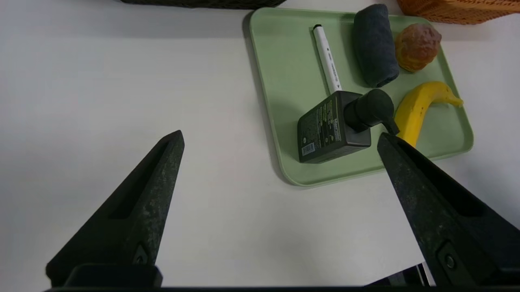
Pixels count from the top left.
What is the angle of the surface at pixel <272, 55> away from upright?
90 deg
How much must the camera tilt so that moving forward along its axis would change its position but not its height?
67 deg
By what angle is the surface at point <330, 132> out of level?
89 deg
